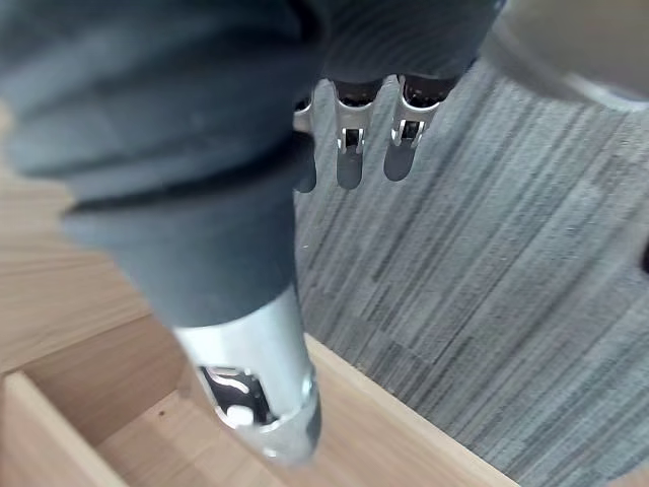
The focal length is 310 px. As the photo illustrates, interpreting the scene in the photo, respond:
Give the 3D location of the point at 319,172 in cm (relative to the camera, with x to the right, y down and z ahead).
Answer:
(0.8, -17.2, 63.8)

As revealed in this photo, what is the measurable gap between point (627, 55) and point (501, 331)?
53.5cm

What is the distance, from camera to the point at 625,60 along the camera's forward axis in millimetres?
127

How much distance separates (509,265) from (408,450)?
417mm

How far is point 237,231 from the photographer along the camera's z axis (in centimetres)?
3.7

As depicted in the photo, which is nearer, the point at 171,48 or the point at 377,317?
the point at 171,48

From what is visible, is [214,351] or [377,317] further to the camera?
[377,317]

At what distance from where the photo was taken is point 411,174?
0.57 meters

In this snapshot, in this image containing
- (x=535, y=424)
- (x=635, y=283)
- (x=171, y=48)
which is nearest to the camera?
(x=171, y=48)

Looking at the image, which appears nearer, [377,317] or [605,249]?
[605,249]

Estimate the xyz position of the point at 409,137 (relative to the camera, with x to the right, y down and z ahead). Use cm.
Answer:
(4.3, -5.5, 14.3)

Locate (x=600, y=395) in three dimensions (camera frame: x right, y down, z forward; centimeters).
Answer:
(49.1, 24.1, 51.9)

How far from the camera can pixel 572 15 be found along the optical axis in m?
0.12

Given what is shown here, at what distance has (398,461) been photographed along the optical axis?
0.63m

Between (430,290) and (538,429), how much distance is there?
325 mm

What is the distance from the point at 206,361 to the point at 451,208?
22.86 inches

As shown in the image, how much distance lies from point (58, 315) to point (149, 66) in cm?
52.9

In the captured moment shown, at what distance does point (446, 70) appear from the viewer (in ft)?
0.21

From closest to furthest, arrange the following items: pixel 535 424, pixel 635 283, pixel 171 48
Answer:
pixel 171 48, pixel 635 283, pixel 535 424

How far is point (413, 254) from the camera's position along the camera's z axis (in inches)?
23.51

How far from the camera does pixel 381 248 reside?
0.62m

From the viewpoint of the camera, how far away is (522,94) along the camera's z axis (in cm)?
47.8

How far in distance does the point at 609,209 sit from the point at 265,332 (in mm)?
629
